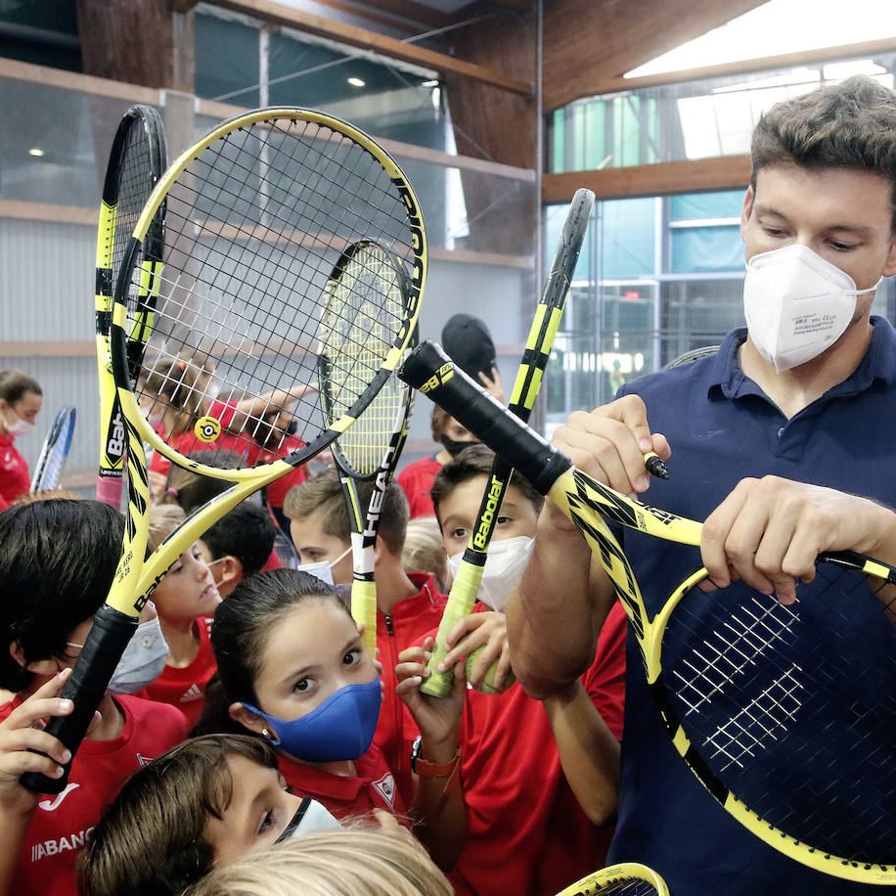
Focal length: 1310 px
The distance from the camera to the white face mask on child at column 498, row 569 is 175.4 cm.
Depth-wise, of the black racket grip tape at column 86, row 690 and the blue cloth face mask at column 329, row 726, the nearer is the black racket grip tape.
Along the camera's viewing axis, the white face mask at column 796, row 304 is 117.7 cm out.
